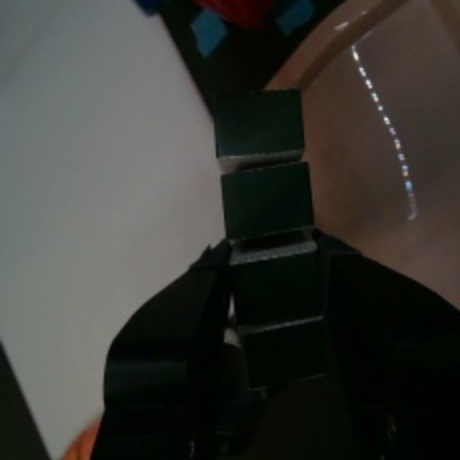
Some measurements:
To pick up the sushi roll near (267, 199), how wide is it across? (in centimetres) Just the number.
3.3
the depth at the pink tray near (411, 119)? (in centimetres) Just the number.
20.7
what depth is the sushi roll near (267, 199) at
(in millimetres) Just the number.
119
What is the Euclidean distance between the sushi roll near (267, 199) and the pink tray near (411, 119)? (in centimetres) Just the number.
13.9
